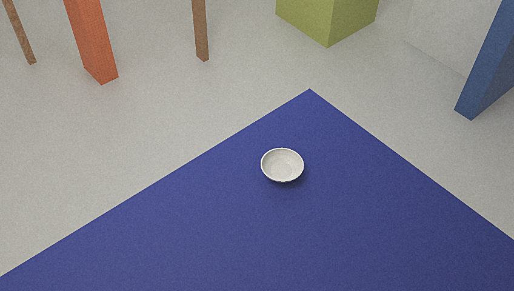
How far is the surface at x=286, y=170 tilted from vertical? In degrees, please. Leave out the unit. 90
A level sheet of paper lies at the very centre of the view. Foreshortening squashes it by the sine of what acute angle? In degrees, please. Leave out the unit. 49
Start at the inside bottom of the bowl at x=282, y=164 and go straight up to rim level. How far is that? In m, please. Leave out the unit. 0.02
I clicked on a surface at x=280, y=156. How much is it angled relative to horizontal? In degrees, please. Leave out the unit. 40
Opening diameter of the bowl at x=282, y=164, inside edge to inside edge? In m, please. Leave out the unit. 0.09
